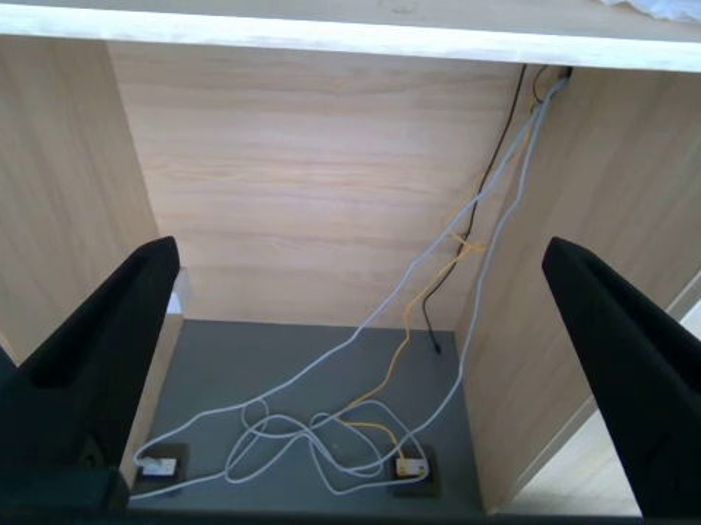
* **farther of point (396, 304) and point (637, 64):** point (396, 304)
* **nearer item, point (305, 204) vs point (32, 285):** point (32, 285)
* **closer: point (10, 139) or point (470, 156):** point (10, 139)
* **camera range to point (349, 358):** 48.5 inches
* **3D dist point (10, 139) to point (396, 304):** 34.6 inches
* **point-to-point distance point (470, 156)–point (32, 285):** 29.6 inches
